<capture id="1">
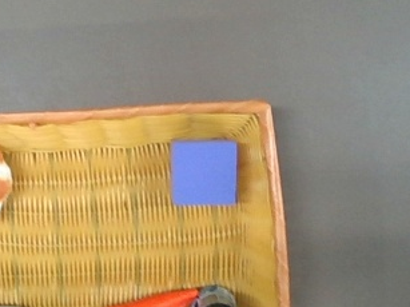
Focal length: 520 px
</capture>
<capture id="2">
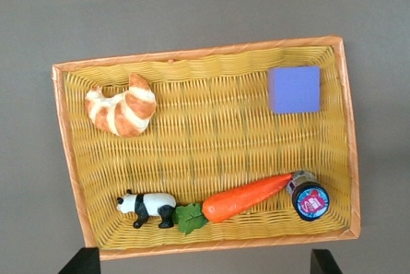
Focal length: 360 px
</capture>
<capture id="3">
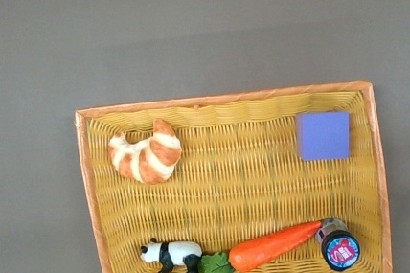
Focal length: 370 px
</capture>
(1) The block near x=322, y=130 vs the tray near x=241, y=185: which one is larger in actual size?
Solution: the tray
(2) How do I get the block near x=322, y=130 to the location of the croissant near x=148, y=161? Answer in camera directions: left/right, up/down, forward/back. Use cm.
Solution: 23.2 centimetres to the left / 3.9 centimetres down / 2.2 centimetres forward
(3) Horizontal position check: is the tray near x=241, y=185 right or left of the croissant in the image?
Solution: right
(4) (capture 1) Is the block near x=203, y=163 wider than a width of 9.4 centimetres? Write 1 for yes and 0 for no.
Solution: 0
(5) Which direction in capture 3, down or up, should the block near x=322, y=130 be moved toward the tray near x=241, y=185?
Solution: down
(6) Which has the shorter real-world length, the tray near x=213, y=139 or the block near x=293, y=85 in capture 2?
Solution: the block
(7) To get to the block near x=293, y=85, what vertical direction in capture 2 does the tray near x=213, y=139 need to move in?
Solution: up
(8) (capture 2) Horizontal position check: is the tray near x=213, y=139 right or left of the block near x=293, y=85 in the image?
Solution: left
